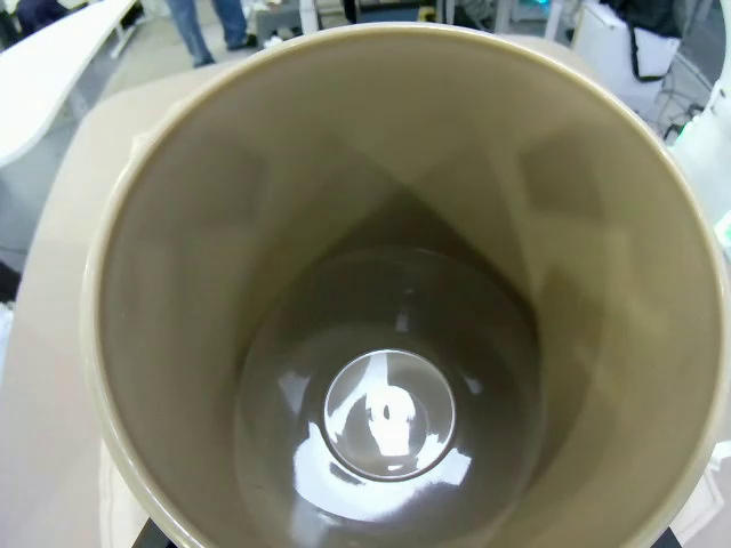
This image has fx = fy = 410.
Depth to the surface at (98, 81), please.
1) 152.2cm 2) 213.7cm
2
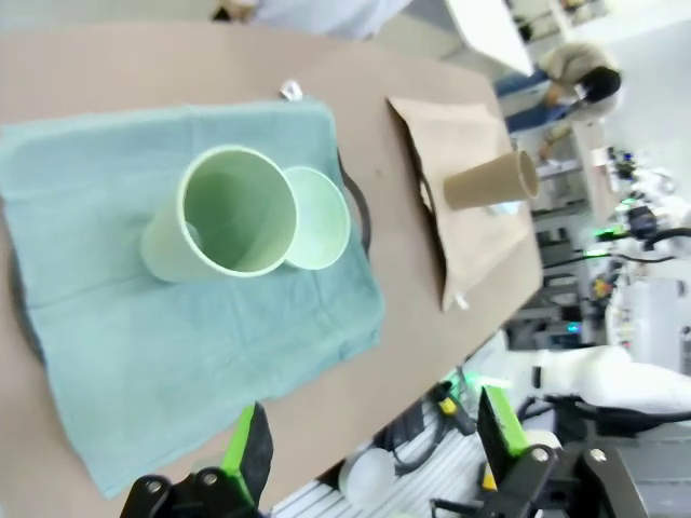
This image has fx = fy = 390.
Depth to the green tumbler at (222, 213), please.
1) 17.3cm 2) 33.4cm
2
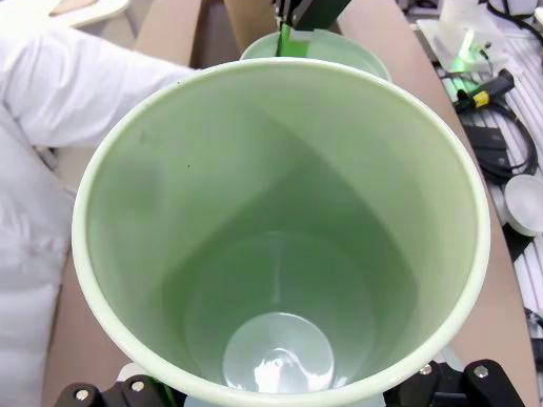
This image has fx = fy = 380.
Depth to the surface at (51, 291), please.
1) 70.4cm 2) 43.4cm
2
